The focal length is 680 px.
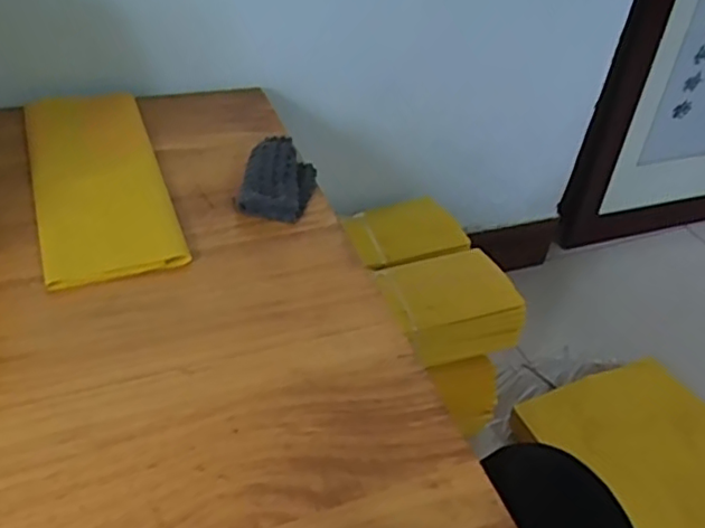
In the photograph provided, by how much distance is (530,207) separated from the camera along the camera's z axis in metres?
1.323

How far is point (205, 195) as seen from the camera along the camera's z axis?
0.701m

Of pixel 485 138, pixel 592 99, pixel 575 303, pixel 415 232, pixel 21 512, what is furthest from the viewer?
pixel 575 303

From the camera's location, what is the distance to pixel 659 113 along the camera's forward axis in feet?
4.214

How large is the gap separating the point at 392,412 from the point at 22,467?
26.0 cm

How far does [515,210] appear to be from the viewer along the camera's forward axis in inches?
52.53

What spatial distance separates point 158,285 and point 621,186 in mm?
1057

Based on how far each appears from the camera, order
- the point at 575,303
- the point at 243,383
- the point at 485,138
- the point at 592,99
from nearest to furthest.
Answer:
the point at 243,383, the point at 592,99, the point at 485,138, the point at 575,303

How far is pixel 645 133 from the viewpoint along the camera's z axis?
1297 mm

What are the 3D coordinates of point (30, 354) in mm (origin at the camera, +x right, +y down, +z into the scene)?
(-249, 70, 529)

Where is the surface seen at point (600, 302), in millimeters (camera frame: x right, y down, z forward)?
(543, 85, 1496)

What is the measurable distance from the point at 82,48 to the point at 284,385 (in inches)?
21.89

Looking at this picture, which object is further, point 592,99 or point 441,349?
point 592,99

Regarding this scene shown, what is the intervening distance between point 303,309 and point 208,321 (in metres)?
0.081

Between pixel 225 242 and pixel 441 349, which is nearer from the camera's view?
pixel 225 242

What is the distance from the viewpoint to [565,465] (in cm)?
52.1

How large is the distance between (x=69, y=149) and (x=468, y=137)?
2.685 feet

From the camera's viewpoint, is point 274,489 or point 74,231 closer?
point 274,489

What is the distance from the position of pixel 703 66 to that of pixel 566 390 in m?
0.650

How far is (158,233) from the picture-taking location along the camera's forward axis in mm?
635

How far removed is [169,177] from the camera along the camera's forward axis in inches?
28.41

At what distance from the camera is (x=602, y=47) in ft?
3.531

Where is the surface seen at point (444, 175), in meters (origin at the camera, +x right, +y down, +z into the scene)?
(0.190, -0.183, 1.408)
